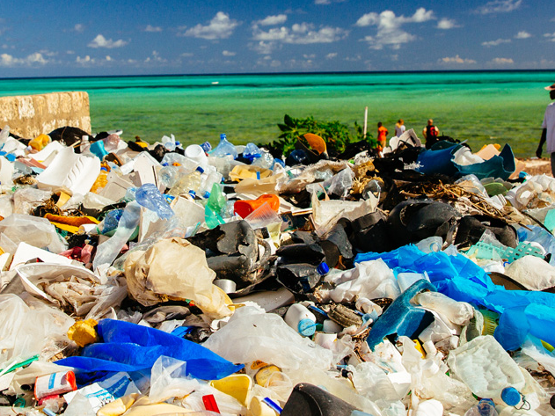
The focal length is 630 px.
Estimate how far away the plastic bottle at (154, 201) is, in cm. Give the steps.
Opposite edges: (140, 187), (168, 219)
Actual size ≈ 25.0 cm
Size in pixels = √((168 - 140)² + (219 - 187)²) = 43 px
Depth = focal length × actual size / size in pixels = 630 × 25.0 / 43 = 366.3 cm
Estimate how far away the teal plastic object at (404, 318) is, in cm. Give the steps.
Opposite edges: (371, 350), (434, 289)
Actual size ≈ 33.6 cm
Size in pixels = √((434 - 371)² + (350 - 289)²) = 88 px
Depth = focal length × actual size / size in pixels = 630 × 33.6 / 88 = 240.5 cm
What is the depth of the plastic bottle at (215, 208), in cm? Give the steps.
Opposite edges: (216, 183), (213, 228)
Actual size ≈ 28.4 cm
Size in pixels = √((216 - 213)² + (228 - 183)²) = 45 px
Depth = focal length × actual size / size in pixels = 630 × 28.4 / 45 = 397.6 cm
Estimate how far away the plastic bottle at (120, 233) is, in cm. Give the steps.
Opposite edges: (138, 204), (93, 268)
Actual size ≈ 41.3 cm
Size in pixels = √((138 - 93)² + (268 - 204)²) = 78 px
Depth = focal length × actual size / size in pixels = 630 × 41.3 / 78 = 333.6 cm
